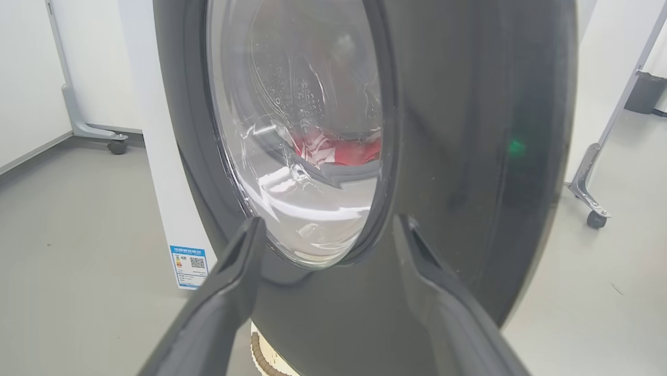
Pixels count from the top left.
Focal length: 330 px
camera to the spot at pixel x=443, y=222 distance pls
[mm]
119
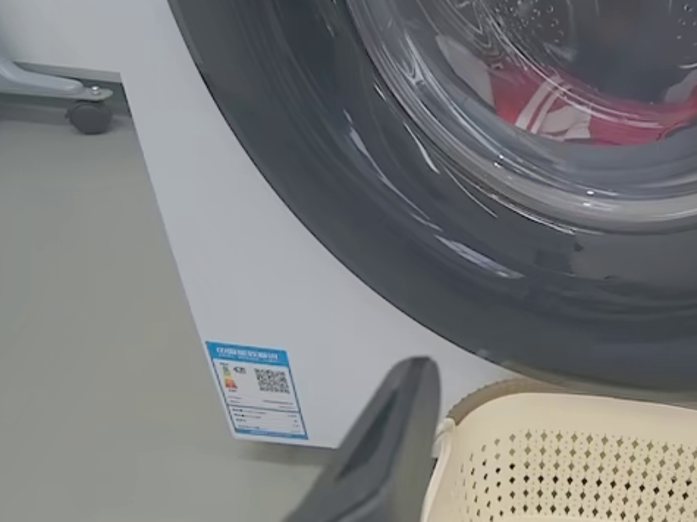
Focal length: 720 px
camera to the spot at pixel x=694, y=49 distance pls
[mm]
385
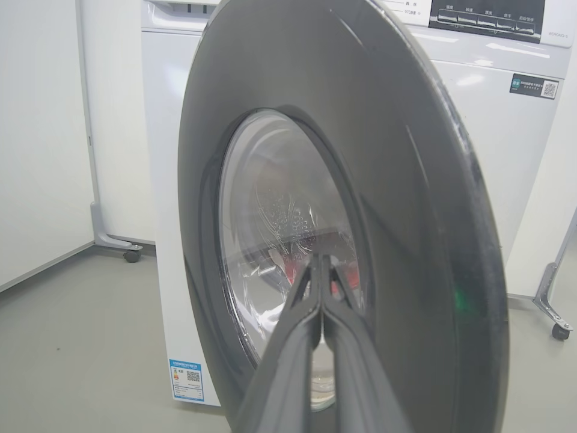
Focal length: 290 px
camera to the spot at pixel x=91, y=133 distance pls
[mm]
1010
